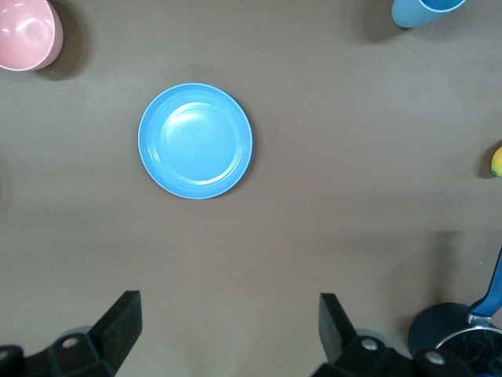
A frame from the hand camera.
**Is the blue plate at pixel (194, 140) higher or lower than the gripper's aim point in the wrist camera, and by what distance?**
On the wrist cam picture, the blue plate at pixel (194, 140) is away from where the fingers aim, vertically, by 10.2 centimeters up.

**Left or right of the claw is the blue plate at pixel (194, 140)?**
The lateral correction needed for the blue plate at pixel (194, 140) is to the left.

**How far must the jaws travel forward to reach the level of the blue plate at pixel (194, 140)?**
Looking down the gripper's axis, the fingertips are behind the blue plate at pixel (194, 140) by 39.7 centimeters.

